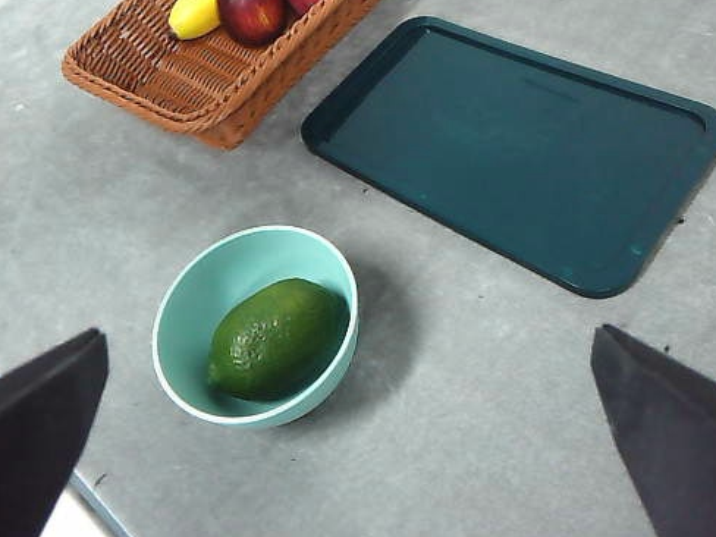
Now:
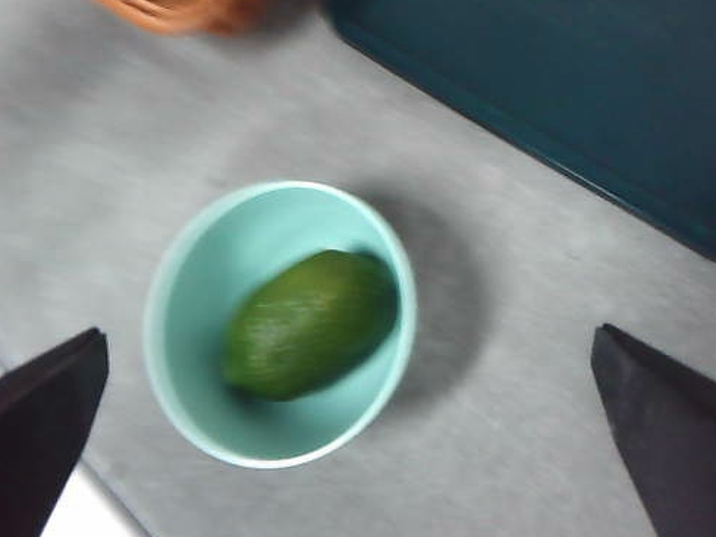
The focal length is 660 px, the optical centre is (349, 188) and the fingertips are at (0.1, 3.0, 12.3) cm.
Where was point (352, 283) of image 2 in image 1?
[314, 295]
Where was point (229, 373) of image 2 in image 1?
[210, 368]
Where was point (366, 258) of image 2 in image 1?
[325, 284]
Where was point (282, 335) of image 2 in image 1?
[256, 331]
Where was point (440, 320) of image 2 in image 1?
[381, 344]
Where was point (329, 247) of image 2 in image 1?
[297, 276]
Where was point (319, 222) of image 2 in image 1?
[291, 259]
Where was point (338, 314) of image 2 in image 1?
[302, 314]
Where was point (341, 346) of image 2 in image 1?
[301, 343]
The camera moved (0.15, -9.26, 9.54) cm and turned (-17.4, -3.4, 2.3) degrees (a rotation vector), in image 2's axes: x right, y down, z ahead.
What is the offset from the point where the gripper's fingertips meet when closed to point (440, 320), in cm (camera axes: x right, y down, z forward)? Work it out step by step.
In image 1: (381, 344)
Lens distortion: small
With the camera's turn undone = (381, 344) rotated by (17.4, 3.4, -2.3) degrees = (422, 139)
Shift in y = 139 - 320 = -181 px
Pixels from centre = 139 - 188 = -49 px
Depth = (focal length * move down - pixels from centre * move ahead) / shift = (660 * (-9.26) - (-49) * 9.54) / (-181) = (-6111.6 - (-467.46)) / (-181) = -5644.14 / (-181) = 31.2 cm
Right of the camera = (x - centre x) * depth / focal length = (440 - 349) * 31.2 / 660 = 4.3 cm
Down from the camera = (y - centre y) * depth / focal length = (320 - 188) * 31.2 / 660 = 6.2 cm
Offset = (right, down, depth) - fingertips = (4.3, 6.2, 31.2) - (0.1, 3.0, 12.3) = (4.2, 3.2, 18.9) cm
Between the fingers? no
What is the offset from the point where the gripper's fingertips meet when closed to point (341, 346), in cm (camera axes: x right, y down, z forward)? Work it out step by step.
In image 1: (301, 343)
Lens distortion: small
With the camera's turn undone = (301, 343) rotated by (17.4, 3.4, -2.3) degrees = (343, 141)
Shift in y = 141 - 346 = -205 px
Pixels from centre = 141 - 188 = -47 px
Depth = (focal length * move down - pixels from centre * move ahead) / shift = (660 * (-9.26) - (-47) * 9.54) / (-205) = (-6111.6 - (-448.38)) / (-205) = -5663.22 / (-205) = 27.6 cm
Right of the camera = (x - centre x) * depth / focal length = (341 - 349) * 27.6 / 660 = -0.3 cm
Down from the camera = (y - centre y) * depth / focal length = (346 - 188) * 27.6 / 660 = 6.6 cm
Offset = (right, down, depth) - fingertips = (-0.3, 6.6, 27.6) - (0.1, 3.0, 12.3) = (-0.4, 3.6, 15.3) cm
Between the fingers? no
